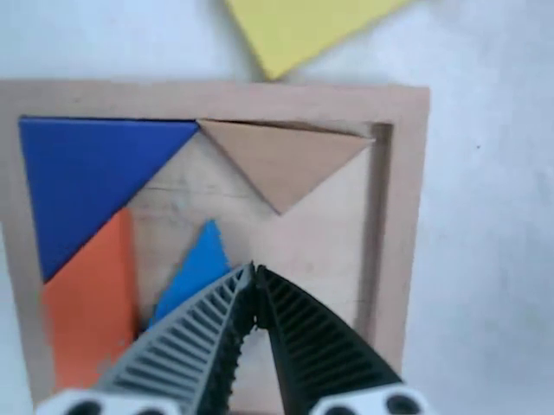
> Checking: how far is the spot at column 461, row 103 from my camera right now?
From where the picture was taken, the spot at column 461, row 103 is about 110 millimetres away.
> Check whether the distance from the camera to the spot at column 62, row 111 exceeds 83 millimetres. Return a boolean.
true
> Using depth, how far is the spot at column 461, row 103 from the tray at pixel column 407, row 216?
In the real scene, the spot at column 461, row 103 and the tray at pixel column 407, row 216 are separated by 35 millimetres, point to point.
